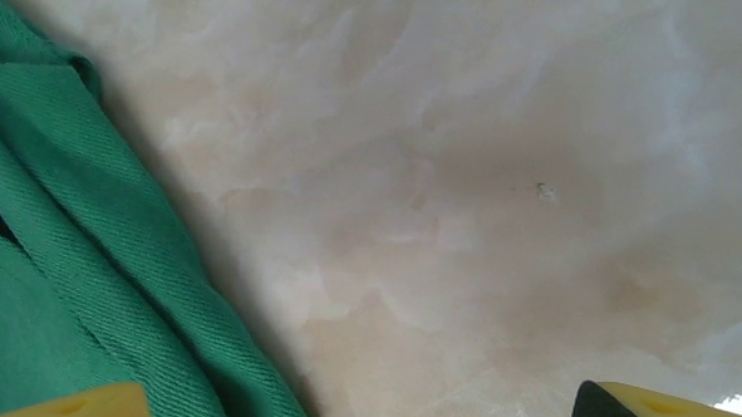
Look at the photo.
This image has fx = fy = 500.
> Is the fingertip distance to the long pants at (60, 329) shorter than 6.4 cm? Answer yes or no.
no
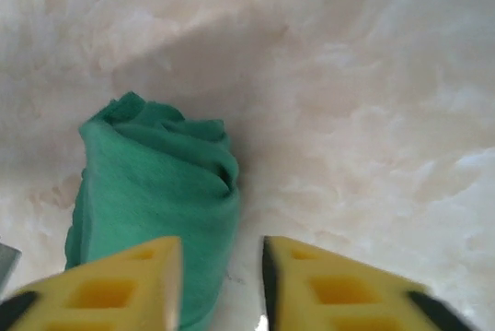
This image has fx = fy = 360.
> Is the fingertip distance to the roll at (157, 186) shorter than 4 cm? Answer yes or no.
no
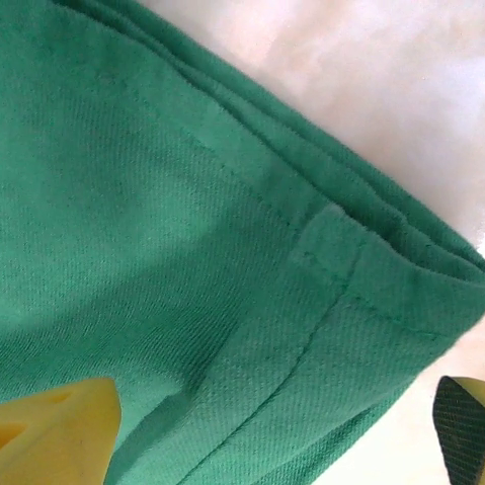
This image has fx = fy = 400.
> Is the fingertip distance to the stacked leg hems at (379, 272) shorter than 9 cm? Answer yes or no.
yes
